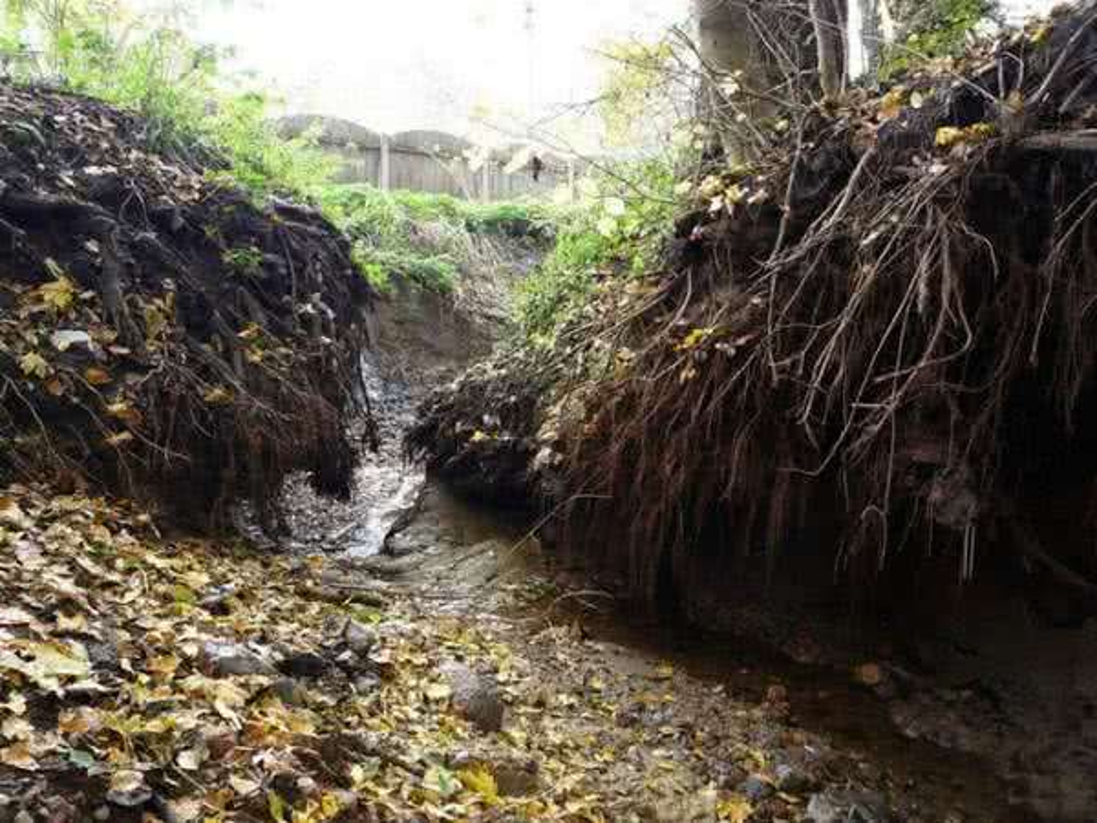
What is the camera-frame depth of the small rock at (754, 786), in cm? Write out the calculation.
Opposite edges: (744, 779), (769, 796)
Physical size across the view ≈ 11.8 cm
Size in pixels = √((769 − 744)² + (796 − 779)²) = 30 px
Focal length ≈ 840 px
Distance from the camera = focal length × physical size ÷ size in pixels = 840 × 11.8 ÷ 30 = 330.4 cm
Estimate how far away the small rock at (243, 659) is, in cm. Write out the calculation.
Opposite edges: (201, 658), (268, 658)
Physical size across the view ≈ 22.0 cm
Size in pixels = 268 − 201 = 67 px
Distance from the camera = focal length × physical size ÷ size in pixels = 840 × 22.0 ÷ 67 = 275.8 cm
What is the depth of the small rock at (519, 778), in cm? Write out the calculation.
Opposite edges: (494, 778), (539, 778)
Physical size across the view ≈ 15.6 cm
Size in pixels = 539 − 494 = 45 px
Distance from the camera = focal length × physical size ÷ size in pixels = 840 × 15.6 ÷ 45 = 291.2 cm
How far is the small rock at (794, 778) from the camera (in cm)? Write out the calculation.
Opposite edges: (773, 772), (814, 787)
Physical size across the view ≈ 17.5 cm
Size in pixels = √((814 − 773)² + (787 − 772)²) = 44 px
Distance from the camera = focal length × physical size ÷ size in pixels = 840 × 17.5 ÷ 44 = 334.1 cm
